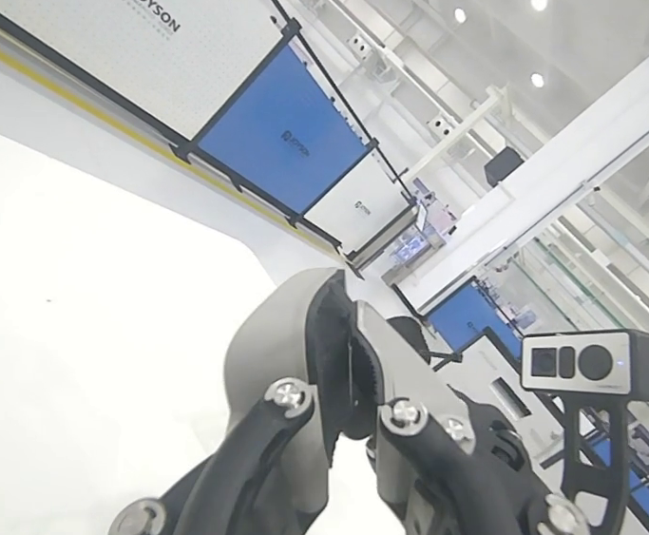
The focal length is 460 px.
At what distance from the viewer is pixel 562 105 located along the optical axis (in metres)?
4.355

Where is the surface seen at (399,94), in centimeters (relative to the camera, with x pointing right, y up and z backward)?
(89.0, 201.5, -522.8)

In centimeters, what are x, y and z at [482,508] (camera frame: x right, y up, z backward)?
(2.6, -4.0, -6.9)

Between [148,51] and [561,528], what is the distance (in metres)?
2.581

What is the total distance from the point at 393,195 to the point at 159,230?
381.1cm

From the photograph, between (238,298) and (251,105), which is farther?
(251,105)

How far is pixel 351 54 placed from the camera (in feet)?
17.548

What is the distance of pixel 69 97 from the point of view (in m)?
2.188

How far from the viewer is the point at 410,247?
13.945ft

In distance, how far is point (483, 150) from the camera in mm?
4734

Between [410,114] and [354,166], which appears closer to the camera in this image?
[354,166]

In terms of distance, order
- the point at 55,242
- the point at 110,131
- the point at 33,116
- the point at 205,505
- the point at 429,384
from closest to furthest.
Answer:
1. the point at 205,505
2. the point at 429,384
3. the point at 55,242
4. the point at 33,116
5. the point at 110,131

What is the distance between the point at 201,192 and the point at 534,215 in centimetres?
229.5

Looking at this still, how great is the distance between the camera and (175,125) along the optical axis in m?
2.567

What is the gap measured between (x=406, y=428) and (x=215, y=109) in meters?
2.768

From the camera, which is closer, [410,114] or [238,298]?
[238,298]

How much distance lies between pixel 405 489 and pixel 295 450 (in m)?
0.025

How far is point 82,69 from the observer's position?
214.2cm

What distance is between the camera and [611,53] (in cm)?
350.3

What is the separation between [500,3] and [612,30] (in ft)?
4.116

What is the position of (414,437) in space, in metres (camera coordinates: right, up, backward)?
(0.018, -0.034, -0.083)

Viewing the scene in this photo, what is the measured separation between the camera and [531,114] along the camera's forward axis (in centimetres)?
470.1

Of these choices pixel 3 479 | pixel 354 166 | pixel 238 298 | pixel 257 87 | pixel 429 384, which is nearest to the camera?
pixel 429 384
